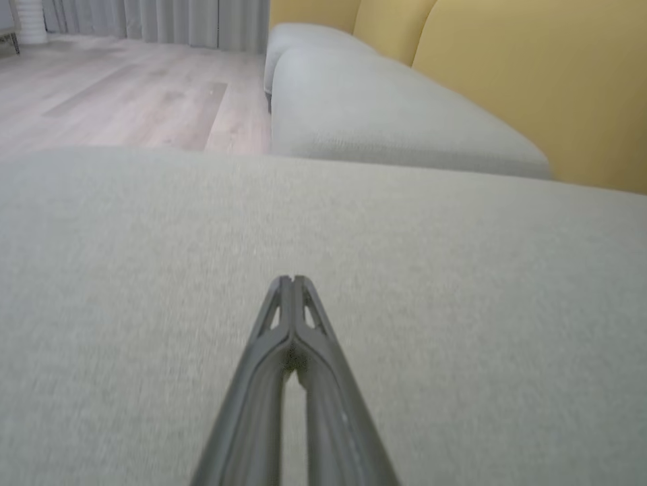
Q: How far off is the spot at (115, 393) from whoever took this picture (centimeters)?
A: 14.8 centimeters, roughly.
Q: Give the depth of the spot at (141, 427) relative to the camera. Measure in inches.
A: The depth is 5.5 inches.
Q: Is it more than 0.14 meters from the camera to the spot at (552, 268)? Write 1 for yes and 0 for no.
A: 1
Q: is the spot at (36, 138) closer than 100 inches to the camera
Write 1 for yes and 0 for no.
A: 1
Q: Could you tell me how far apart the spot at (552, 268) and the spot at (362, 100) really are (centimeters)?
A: Around 59.0 centimeters, point to point.
